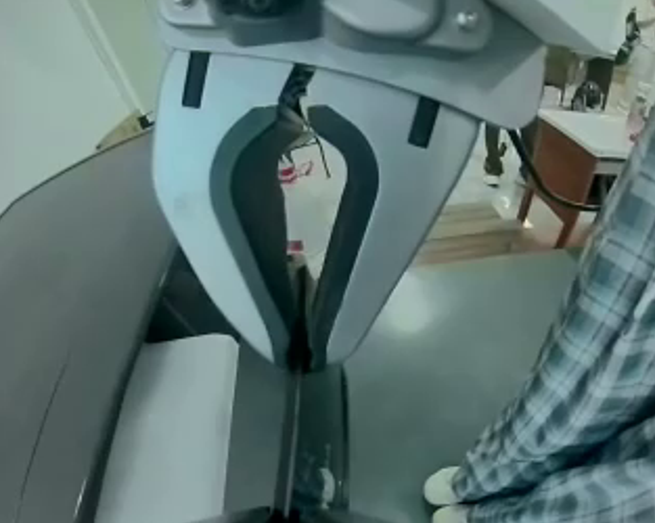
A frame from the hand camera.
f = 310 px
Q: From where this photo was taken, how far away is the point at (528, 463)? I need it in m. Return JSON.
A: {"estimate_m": 0.521}
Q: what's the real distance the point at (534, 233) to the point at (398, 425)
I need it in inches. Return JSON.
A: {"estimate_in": 50.2}
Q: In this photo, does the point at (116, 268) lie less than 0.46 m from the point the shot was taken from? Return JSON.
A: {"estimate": true}
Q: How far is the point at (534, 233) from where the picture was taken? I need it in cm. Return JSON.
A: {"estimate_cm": 158.9}
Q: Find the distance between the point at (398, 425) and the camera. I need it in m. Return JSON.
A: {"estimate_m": 0.924}
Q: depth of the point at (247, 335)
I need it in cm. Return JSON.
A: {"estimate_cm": 12.0}
